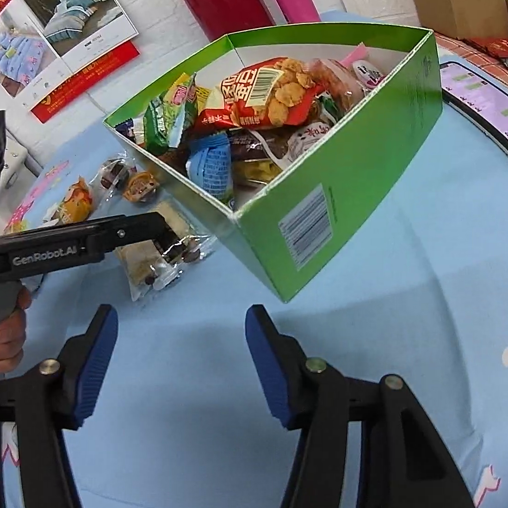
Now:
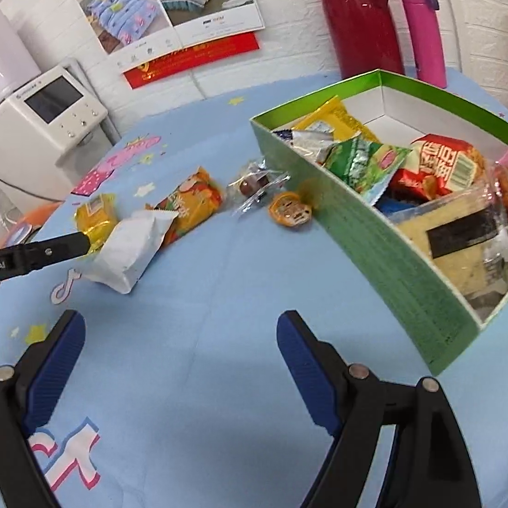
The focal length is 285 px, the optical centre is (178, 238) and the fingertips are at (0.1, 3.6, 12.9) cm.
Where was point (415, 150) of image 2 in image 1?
[217, 87]
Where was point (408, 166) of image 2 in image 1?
[211, 105]
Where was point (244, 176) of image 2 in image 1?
[101, 172]
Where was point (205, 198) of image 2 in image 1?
[79, 200]
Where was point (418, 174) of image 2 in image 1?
[224, 108]
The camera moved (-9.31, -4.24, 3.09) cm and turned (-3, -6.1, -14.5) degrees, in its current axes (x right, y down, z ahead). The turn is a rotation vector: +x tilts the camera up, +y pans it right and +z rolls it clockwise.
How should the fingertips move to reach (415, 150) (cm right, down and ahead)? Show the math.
Match in image 1: (217, 87)
Lens distortion: too large to triangulate
Depth by eye ≈ 14.1 cm
Right of the camera ≈ 16.7 cm
Down from the camera ≈ -6.2 cm
Offset = (right, down, depth) − fingertips = (16.7, -6.2, 14.1) − (0.1, 3.6, 12.9) = (16.6, -9.8, 1.2) cm
Between the fingers? no
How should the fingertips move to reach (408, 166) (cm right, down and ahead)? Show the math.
Match in image 1: (211, 105)
Lens distortion: too large to triangulate
Depth by eye ≈ 14.4 cm
Right of the camera ≈ 15.9 cm
Down from the camera ≈ -5.0 cm
Offset = (right, down, depth) − fingertips = (15.9, -5.0, 14.4) − (0.1, 3.6, 12.9) = (15.8, -8.6, 1.5) cm
Between the fingers? no
